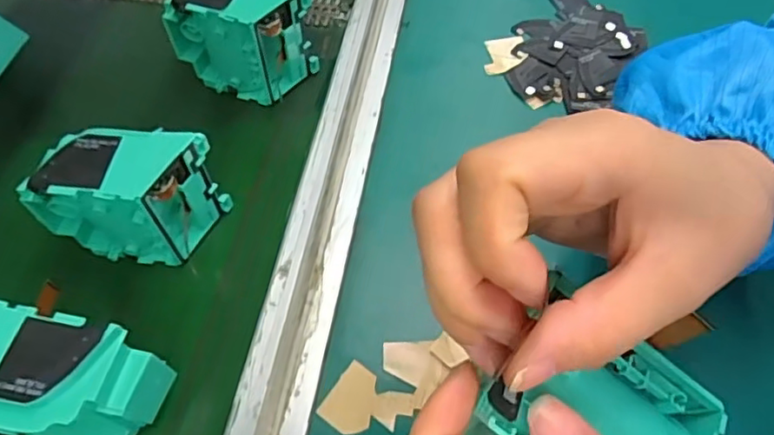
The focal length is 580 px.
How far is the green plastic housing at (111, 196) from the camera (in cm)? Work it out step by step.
Edge pixels: (17, 190), (233, 203)
True span ≈ 11.1 cm
Span in the image = √((233 - 17)² + (203 - 190)²) = 216 px
Depth = focal length × true span / span in the image = 580 × 11.1 / 216 = 29.8 cm
